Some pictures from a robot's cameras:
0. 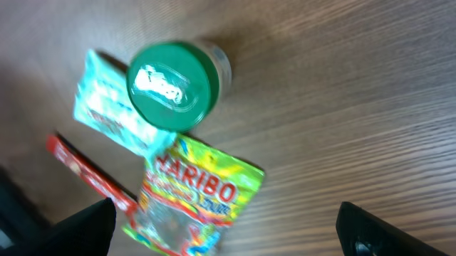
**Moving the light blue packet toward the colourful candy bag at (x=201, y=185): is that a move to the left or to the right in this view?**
right

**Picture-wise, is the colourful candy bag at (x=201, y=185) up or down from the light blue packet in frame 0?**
down

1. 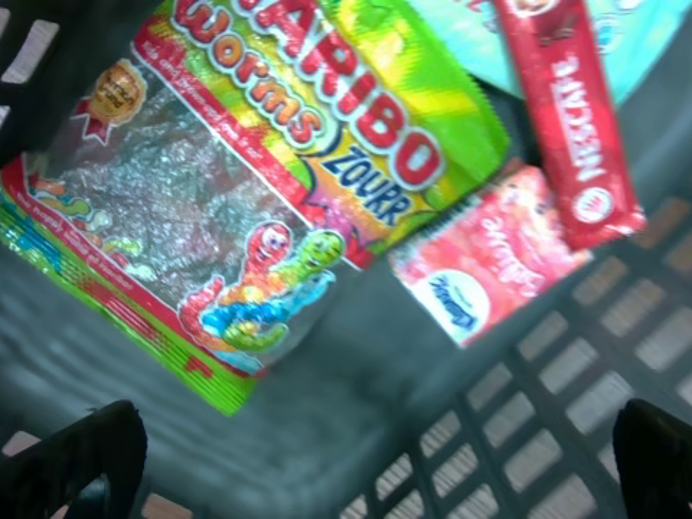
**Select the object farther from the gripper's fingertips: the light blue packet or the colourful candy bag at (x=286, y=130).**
the light blue packet

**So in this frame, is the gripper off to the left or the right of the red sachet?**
left

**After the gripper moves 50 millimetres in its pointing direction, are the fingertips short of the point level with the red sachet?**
yes

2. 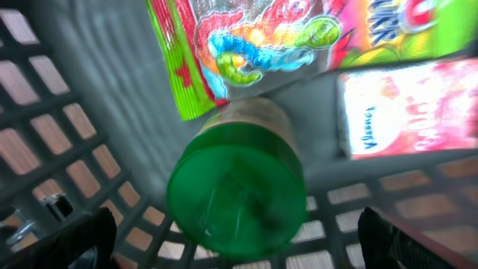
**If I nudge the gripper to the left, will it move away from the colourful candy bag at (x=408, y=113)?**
yes

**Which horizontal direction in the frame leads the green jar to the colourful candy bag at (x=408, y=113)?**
right

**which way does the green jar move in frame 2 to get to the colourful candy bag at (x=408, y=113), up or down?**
up

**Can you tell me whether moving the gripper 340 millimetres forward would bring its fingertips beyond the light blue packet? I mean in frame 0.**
yes

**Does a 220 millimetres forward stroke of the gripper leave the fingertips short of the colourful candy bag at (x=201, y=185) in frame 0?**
no

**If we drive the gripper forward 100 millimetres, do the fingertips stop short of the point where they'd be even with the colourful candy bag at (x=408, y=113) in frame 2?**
no

